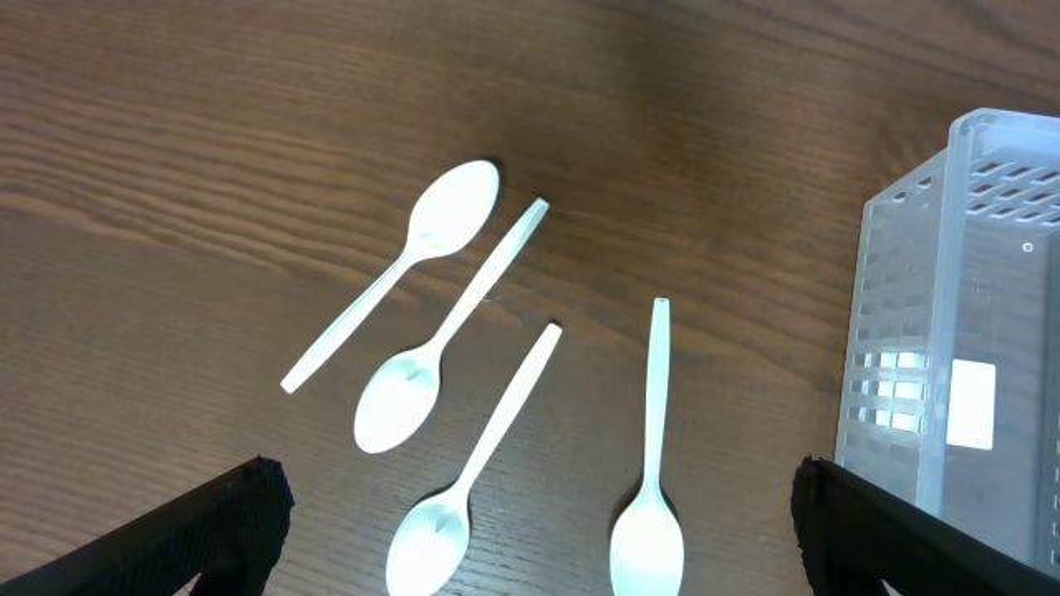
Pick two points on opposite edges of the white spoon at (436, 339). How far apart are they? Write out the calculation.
True size ≈ 15.2 cm
Opposite edges: (363, 450), (517, 220)
Size in pixels = √((517 - 363)² + (450 - 220)²) = 277 px
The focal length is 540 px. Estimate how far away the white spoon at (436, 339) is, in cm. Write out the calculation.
Distance = focal length · true size / size in pixels = 540 · 15.2 / 277 = 29.6 cm
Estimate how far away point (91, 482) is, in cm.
29.5
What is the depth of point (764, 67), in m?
0.312
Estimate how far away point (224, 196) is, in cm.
31.2
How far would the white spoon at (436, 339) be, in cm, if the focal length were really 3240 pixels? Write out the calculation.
Distance = focal length · true size / size in pixels = 3240 · 15.2 / 277 = 177.8 cm
